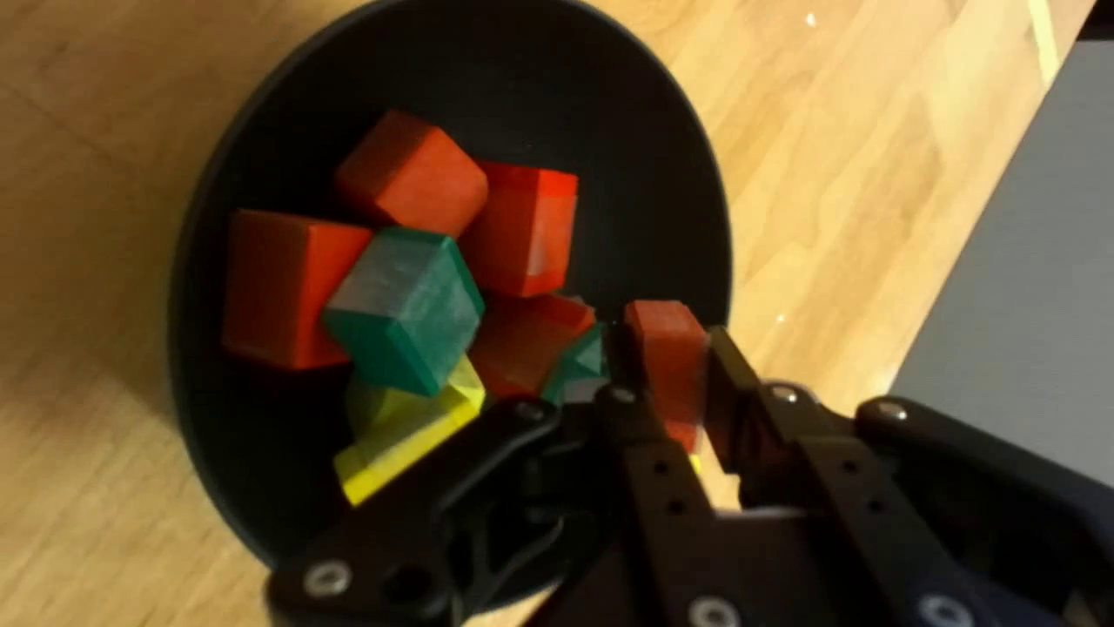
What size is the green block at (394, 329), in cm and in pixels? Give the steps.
Actual size ≈ 4.5 cm
Endpoints: (362, 379), (454, 241)
Size in the image = √((454 - 362)² + (379 - 241)²) = 166 px
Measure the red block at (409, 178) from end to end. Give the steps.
Actual size ≈ 3.8 cm
Endpoints: (362, 140), (467, 225)
Size in the image = √((467 - 362)² + (225 - 140)²) = 135 px
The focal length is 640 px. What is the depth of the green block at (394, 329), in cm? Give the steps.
Depth = focal length · actual size / size in the image = 640 · 4.5 / 166 = 17.3 cm
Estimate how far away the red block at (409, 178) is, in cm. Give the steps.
Depth = focal length · actual size / size in the image = 640 · 3.8 / 135 = 18.0 cm
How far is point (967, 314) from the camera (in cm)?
52.7
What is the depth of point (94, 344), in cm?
17.3
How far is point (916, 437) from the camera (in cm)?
11.3
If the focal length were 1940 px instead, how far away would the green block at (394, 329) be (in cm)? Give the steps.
Depth = focal length · actual size / size in the image = 1940 · 4.5 / 166 = 52.6 cm
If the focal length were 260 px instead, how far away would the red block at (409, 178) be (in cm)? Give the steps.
Depth = focal length · actual size / size in the image = 260 · 3.8 / 135 = 7.3 cm
